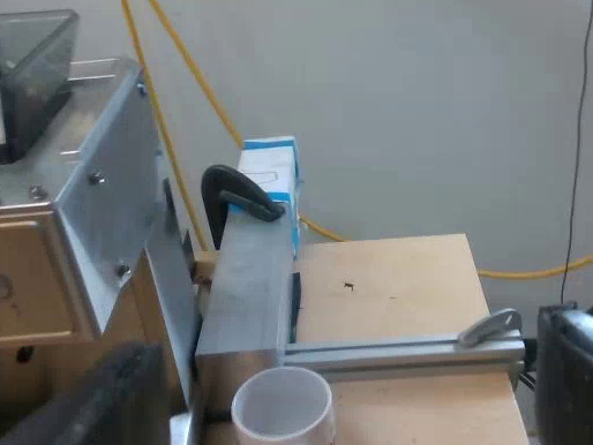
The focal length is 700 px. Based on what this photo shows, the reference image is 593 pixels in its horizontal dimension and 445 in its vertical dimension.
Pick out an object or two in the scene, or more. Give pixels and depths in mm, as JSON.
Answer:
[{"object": "white mug", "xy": [287, 415], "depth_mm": 611}, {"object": "blue-white carton", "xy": [268, 174], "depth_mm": 926}, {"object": "bean hopper", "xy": [19, 65], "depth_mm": 450}]

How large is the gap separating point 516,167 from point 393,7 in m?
0.377

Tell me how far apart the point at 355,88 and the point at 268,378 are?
729 millimetres

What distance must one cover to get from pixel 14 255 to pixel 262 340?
0.289 m

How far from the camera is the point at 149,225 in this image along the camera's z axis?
0.573 meters

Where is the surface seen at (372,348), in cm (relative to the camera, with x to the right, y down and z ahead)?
(7.6, 12.7, 70.7)

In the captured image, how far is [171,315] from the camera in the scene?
1.989 ft

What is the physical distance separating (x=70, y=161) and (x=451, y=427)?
1.365 feet

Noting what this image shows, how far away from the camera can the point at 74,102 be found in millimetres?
537

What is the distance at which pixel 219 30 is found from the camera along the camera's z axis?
3.834ft

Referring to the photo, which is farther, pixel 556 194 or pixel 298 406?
pixel 556 194

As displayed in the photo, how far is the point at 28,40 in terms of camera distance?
1.582 feet

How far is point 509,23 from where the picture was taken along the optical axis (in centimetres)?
114.8

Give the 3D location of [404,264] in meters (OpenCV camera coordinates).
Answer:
(0.135, 0.053, 0.877)

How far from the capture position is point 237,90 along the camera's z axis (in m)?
1.226

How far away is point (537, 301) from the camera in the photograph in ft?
4.634

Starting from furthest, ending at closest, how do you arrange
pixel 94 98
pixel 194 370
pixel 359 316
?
pixel 359 316 > pixel 194 370 > pixel 94 98
